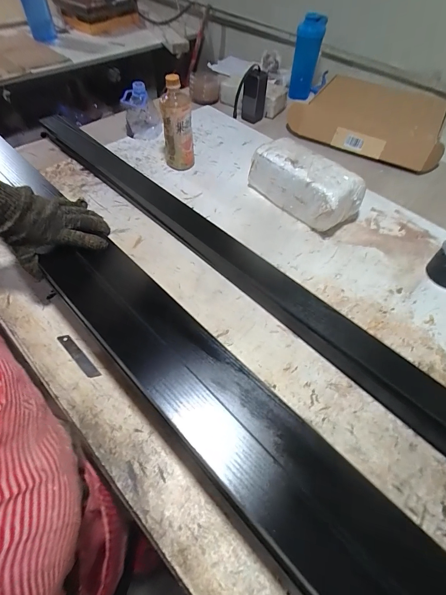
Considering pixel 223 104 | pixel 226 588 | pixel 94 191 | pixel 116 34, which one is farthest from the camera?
pixel 116 34

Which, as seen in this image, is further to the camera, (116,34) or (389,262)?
(116,34)

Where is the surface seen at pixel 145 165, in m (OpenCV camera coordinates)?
(-0.213, -0.364, 0.866)

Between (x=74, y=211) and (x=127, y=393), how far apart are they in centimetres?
30.1

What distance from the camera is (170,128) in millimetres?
759

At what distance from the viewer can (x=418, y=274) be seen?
25.59 inches

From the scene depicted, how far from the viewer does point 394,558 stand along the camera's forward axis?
289mm

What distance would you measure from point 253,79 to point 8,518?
1103 millimetres

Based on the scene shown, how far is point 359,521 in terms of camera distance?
0.303 m

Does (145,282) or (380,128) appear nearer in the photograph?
(145,282)

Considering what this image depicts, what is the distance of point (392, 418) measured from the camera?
46.9cm

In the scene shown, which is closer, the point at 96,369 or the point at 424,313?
the point at 96,369

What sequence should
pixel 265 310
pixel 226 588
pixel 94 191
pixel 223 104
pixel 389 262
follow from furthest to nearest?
pixel 223 104, pixel 94 191, pixel 389 262, pixel 265 310, pixel 226 588

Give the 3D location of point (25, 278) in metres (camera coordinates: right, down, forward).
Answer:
(-0.370, -0.036, 0.590)

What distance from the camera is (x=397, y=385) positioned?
453 mm

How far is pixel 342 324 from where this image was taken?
1.650ft

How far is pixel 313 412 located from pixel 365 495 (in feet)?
0.494

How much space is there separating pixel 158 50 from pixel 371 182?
4.890ft

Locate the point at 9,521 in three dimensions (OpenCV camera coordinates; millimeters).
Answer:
(-127, 134, 188)

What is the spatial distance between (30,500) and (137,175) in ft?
2.239

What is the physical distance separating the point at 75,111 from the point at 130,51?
441mm

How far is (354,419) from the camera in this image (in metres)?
0.466

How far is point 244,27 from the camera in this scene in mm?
1703
